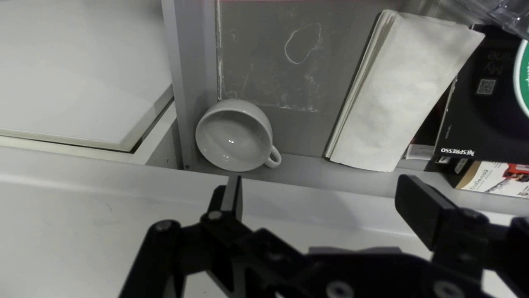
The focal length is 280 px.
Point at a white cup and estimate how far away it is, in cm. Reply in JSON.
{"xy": [234, 134], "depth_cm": 38.6}
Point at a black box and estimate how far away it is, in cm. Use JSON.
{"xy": [483, 99], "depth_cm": 31.6}
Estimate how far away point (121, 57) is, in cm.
43.6
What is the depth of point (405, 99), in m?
0.33
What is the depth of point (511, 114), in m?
0.32
